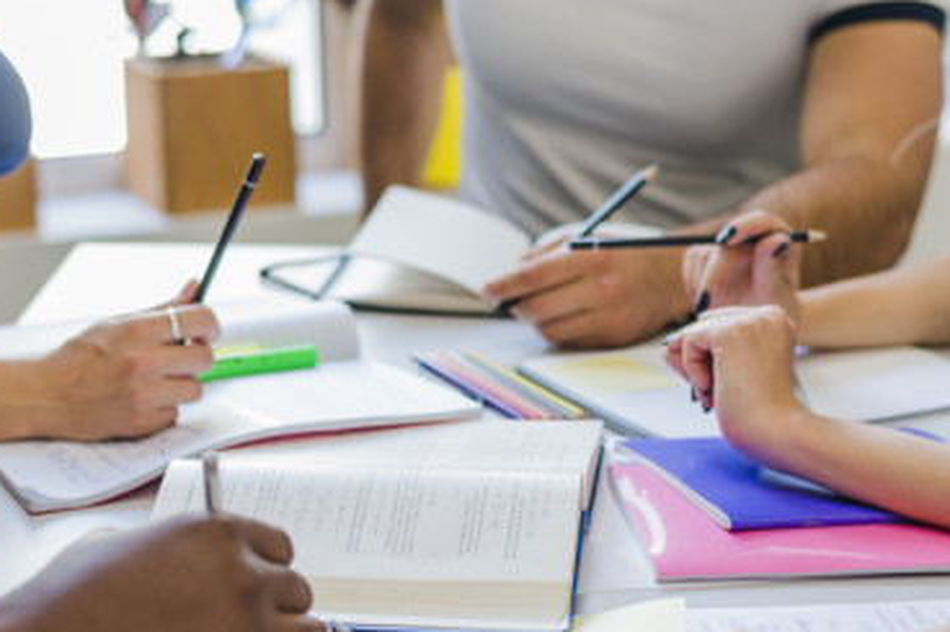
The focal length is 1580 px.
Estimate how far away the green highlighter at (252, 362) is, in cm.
139.7
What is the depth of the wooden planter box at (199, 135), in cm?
271.7
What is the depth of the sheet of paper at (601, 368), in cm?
142.6
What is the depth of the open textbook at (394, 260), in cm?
167.1
